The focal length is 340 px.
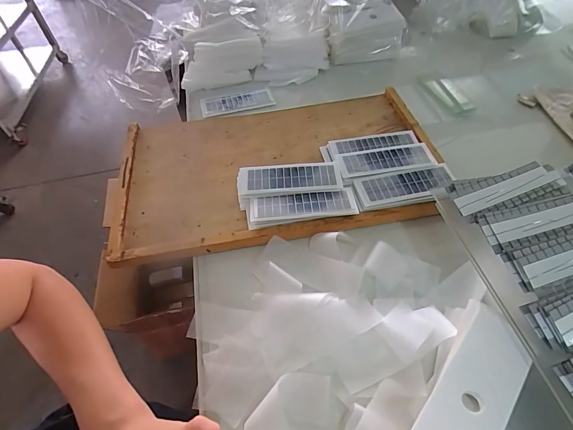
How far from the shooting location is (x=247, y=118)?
628mm

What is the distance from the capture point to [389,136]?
0.573 meters

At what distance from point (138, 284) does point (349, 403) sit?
3.216 feet

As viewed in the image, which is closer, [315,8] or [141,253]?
[141,253]

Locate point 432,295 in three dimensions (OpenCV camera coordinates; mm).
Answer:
(176, 98, 405)

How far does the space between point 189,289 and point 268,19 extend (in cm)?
86.1

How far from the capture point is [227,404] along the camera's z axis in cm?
33.7

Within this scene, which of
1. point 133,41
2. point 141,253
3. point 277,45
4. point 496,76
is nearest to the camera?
point 141,253

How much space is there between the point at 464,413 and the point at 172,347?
3.031 ft

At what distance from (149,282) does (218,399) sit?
0.889m

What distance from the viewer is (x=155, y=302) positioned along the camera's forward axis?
3.764 ft

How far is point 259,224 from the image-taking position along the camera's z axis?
17.62 inches

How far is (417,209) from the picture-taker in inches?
18.59

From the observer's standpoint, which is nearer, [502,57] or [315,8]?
[315,8]

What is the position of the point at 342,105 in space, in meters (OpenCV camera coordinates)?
(0.110, -0.215, 0.658)

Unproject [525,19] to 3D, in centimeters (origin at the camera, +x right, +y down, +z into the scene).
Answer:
(60.4, -49.3, 84.7)

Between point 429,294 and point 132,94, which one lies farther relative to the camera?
point 132,94

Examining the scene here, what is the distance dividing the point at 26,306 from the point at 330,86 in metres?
0.690

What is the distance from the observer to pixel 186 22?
0.883 meters

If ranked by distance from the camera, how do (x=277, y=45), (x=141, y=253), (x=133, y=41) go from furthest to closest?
(x=133, y=41) > (x=277, y=45) > (x=141, y=253)

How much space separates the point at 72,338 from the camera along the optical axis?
0.337 meters

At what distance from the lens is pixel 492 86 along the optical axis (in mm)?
945

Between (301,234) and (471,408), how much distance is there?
0.847 ft
